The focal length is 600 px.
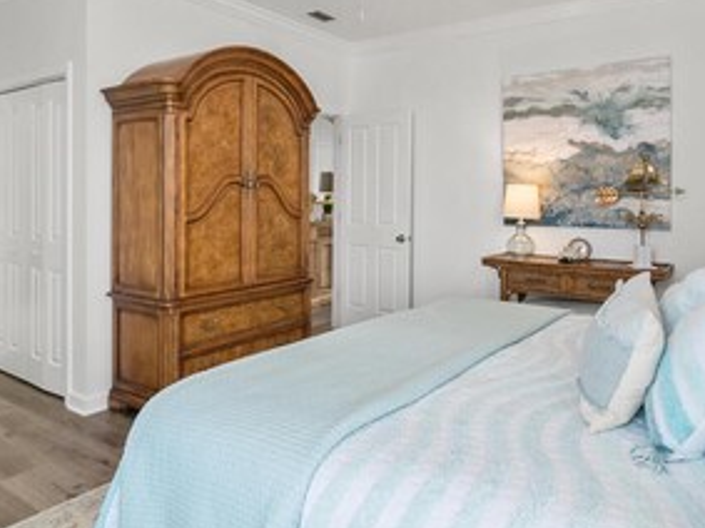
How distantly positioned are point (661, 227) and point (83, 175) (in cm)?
360

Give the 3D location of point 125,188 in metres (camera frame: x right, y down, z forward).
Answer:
(-1.29, -0.46, 3.52)

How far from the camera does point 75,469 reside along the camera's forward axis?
2.97 meters

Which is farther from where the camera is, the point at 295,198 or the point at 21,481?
the point at 295,198

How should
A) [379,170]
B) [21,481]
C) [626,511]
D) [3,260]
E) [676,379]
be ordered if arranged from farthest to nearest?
[379,170] > [3,260] > [21,481] > [676,379] > [626,511]

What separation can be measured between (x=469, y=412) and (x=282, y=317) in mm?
2570

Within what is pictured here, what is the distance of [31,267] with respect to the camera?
4.00 m

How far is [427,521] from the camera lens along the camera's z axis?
3.89 feet

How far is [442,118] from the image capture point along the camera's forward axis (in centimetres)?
472

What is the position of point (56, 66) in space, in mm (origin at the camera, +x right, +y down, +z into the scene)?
(-1747, -1195, 3575)

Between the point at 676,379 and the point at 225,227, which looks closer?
the point at 676,379

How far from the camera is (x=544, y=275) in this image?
3.93 m

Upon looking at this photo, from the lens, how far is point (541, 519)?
1101 mm

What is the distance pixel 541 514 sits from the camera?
3.64 feet

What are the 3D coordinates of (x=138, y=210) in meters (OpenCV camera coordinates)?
(-1.19, -0.32, 3.45)

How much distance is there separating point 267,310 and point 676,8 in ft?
10.7

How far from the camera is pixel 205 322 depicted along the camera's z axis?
3.52 metres

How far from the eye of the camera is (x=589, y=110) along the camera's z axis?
3994 mm

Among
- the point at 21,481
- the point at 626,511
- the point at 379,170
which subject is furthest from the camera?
the point at 379,170

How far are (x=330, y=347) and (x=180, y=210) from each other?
1578mm

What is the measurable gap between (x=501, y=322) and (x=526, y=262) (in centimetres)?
160

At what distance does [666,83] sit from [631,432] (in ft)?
9.93

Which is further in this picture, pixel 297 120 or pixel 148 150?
pixel 297 120
